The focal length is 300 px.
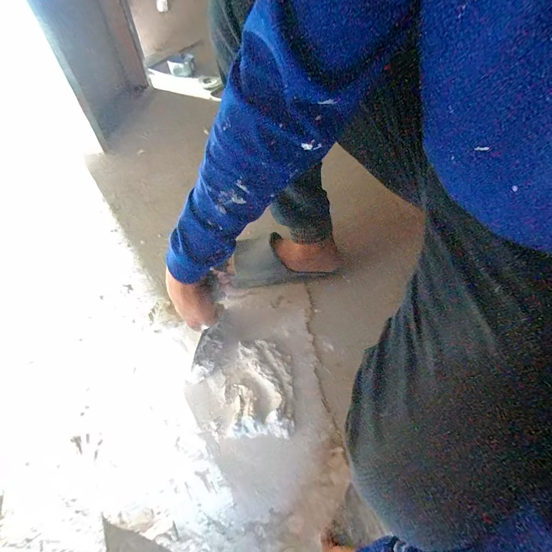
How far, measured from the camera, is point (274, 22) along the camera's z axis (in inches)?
9.73

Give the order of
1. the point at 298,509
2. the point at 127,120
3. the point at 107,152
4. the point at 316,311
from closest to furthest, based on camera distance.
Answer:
the point at 298,509
the point at 316,311
the point at 107,152
the point at 127,120

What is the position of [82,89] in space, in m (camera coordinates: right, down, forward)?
(-0.601, -0.579, 0.945)

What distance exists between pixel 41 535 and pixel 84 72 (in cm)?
111.9

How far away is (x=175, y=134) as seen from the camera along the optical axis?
97.8 centimetres

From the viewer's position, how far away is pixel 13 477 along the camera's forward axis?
0.471m

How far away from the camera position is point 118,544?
16.95 inches

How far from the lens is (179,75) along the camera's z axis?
45.50 inches

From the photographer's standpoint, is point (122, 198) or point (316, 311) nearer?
point (316, 311)

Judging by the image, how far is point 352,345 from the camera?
597 mm

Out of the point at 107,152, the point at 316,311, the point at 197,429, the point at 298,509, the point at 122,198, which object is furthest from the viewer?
the point at 107,152

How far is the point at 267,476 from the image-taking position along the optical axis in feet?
1.576

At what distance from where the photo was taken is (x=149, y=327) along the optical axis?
60.6 centimetres

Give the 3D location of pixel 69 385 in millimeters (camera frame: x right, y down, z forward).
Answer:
(-367, 195, 543)

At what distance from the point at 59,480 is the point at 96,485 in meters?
0.063

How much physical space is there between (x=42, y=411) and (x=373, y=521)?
1.781 feet

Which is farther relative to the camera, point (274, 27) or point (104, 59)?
point (104, 59)

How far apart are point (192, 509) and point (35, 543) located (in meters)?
0.218

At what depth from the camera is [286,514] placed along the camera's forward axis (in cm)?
45.3

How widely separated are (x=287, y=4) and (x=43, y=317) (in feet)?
2.252

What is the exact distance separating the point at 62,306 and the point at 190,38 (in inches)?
71.96

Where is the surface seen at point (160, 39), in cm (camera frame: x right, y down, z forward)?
(-58.8, -120.7, 155.7)

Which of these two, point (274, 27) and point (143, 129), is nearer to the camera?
point (274, 27)
